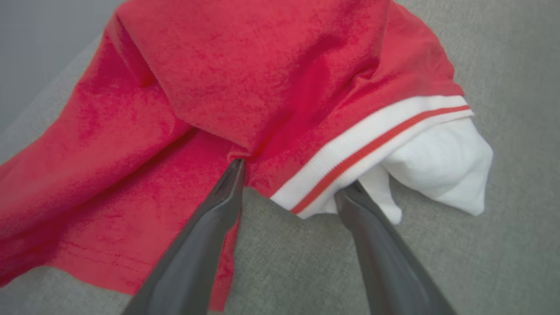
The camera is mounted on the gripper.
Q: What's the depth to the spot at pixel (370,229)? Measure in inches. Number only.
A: 3
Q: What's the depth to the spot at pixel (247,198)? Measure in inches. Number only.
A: 5
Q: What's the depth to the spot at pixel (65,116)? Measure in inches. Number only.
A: 5
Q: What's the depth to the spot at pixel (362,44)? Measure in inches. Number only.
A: 4
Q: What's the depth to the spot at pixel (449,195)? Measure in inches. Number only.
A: 5
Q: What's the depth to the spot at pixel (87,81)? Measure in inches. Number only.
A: 5
